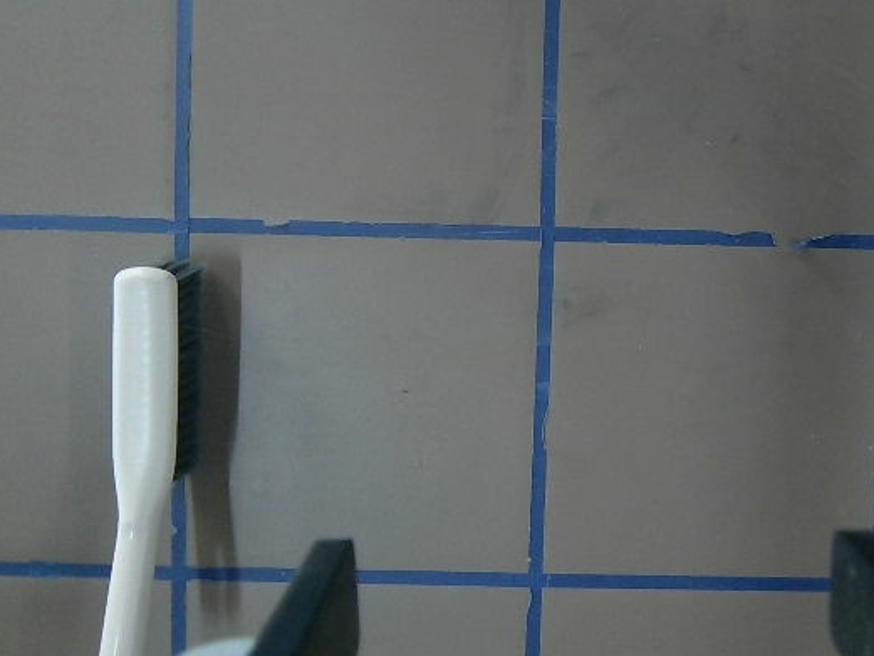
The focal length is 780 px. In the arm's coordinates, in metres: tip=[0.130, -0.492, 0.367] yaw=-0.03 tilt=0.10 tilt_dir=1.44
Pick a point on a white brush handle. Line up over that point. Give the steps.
White brush handle: pixel (146, 291)
Where the gripper would land: (547, 360)
Error right in the image ≈ -0.241 m
Error up in the image ≈ 0.052 m
Image right, in the arm's axes = (cos(yaw), sin(yaw)) = (cos(-0.03), sin(-0.03)) = (1.000, -0.030)
Image up, in the arm's axes = (-sin(yaw), cos(yaw)) = (0.030, 1.000)
Move = error right · image right + error up · image up = -0.241 · (1.000, -0.030) + 0.052 · (0.030, 1.000) = (-0.239, 0.059) m
Goal = tip + move = (0.130, -0.492) + (-0.239, 0.059) = (-0.109, -0.433) m
Distance to move = √((-0.239)² + 0.059²) = 0.246 m
Already lined up (within 0.02 m)? 0.246 ≥ 0.02, so no
